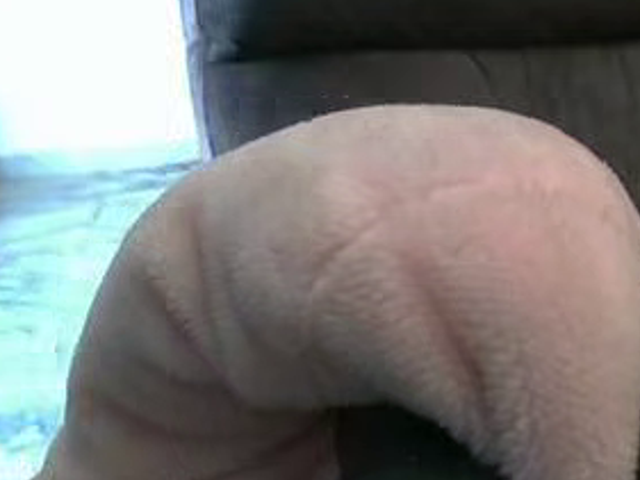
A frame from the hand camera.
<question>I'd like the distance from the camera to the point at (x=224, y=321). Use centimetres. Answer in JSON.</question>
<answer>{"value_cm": 8.2}</answer>
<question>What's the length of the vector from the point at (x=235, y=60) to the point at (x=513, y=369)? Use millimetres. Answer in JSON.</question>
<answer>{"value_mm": 908}</answer>
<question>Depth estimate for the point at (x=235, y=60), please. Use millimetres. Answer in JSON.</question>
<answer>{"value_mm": 943}</answer>
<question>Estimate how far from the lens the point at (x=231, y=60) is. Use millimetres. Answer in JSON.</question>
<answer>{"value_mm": 945}</answer>
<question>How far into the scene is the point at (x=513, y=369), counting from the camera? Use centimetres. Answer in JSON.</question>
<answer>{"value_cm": 6.0}</answer>
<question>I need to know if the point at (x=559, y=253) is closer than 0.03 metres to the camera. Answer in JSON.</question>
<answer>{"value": false}</answer>
